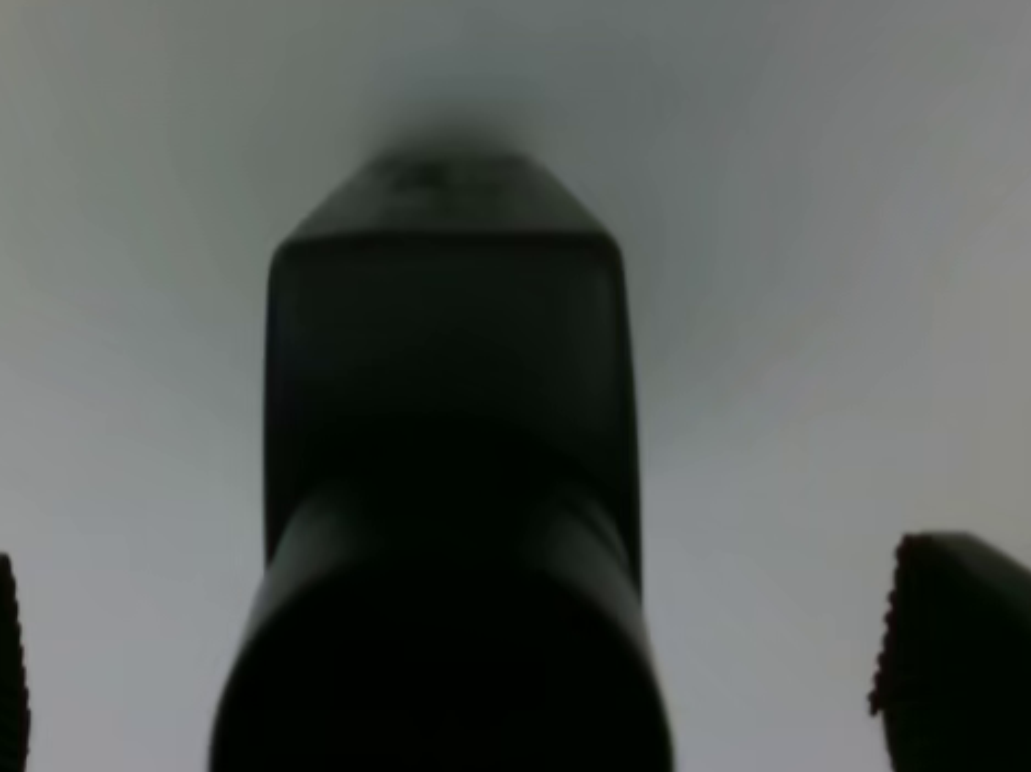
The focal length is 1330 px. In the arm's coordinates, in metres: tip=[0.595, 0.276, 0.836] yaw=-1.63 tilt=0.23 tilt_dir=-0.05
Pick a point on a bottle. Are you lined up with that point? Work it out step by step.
Bottle: at (451, 386)
Going straight down, the gripper lands at: (453, 586)
Gap right in the picture ≈ 0.000 m
Gap up in the picture ≈ 0.015 m
Picture right, in the arm's axes = (cos(yaw), sin(yaw)) = (cos(-1.63), sin(-1.63)) = (-0.059, -0.998)
Picture up, in the arm's axes = (-sin(yaw), cos(yaw)) = (0.998, -0.059)
Move = gap right × picture right + gap up × picture up = 0.000 × (-0.059, -0.998) + 0.015 × (0.998, -0.059) = (0.015, -0.001) m
Target = tip + move = (0.595, 0.276) + (0.015, -0.001) = (0.610, 0.275) m
Length of the move = √(0.015² + (-0.001)²) = 0.015 m
Lined up (within 0.02 m)? 0.015 < 0.02, so yes
